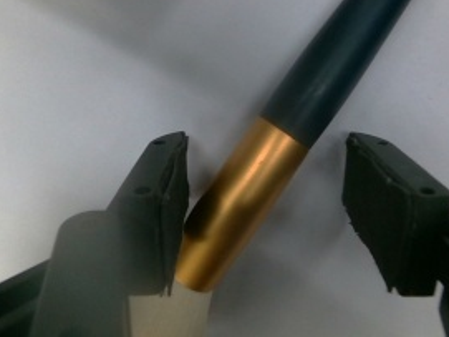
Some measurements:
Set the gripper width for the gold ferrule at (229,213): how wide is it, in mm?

16

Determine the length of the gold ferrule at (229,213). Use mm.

46

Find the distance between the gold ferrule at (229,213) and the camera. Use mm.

92

